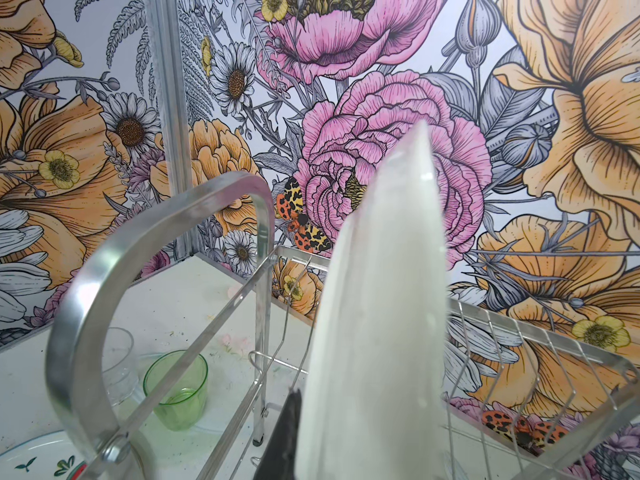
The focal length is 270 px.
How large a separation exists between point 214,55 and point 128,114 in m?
0.21

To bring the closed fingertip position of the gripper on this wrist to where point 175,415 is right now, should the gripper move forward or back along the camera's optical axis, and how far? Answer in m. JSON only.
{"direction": "forward", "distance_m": 0.277}

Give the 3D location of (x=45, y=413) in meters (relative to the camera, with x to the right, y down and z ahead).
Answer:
(-0.417, 0.245, 0.397)

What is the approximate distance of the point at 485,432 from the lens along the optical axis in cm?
48.7

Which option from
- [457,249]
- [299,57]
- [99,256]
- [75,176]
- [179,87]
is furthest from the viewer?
[179,87]

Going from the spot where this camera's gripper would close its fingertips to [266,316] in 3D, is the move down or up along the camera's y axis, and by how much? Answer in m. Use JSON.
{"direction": "down", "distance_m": 0.022}

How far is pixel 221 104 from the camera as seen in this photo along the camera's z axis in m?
0.58

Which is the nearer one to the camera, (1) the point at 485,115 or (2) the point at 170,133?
(1) the point at 485,115

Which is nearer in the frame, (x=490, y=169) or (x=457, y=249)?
(x=490, y=169)

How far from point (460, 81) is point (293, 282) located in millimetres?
480

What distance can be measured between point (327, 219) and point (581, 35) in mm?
394

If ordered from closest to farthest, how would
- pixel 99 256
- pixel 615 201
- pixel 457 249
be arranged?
pixel 99 256 → pixel 615 201 → pixel 457 249

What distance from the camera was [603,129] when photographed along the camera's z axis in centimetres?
31.0

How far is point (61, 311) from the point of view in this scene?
0.312 feet

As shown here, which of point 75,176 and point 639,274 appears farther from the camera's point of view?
point 75,176

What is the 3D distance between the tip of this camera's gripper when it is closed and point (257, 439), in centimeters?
39.6

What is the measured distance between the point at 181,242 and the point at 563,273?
844mm

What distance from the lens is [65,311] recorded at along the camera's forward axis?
95mm

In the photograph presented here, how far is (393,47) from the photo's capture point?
391 millimetres

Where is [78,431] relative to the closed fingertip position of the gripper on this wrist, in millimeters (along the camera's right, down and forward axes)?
(-97, 16, 13)

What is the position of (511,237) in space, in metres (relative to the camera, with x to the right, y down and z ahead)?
(0.276, -0.002, 0.387)

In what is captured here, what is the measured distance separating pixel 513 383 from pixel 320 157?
0.50m

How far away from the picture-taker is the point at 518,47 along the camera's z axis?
32.6 cm

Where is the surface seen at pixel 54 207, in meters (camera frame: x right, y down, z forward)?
(-0.500, -0.057, 0.515)

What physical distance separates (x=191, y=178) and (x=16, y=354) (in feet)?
1.51

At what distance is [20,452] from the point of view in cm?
33.2

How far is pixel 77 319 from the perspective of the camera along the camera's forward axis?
9.5 centimetres
